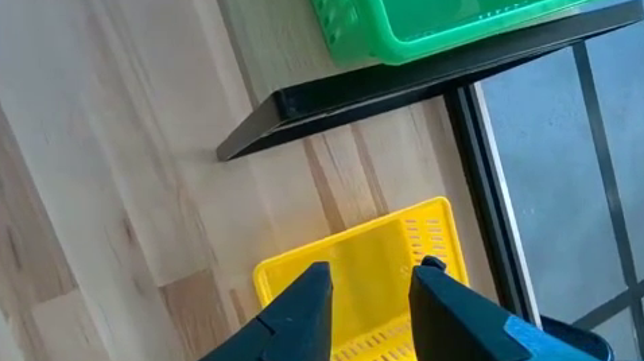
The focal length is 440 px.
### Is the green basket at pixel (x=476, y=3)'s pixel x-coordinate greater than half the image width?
Yes.

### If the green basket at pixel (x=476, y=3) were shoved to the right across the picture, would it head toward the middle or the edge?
The edge.

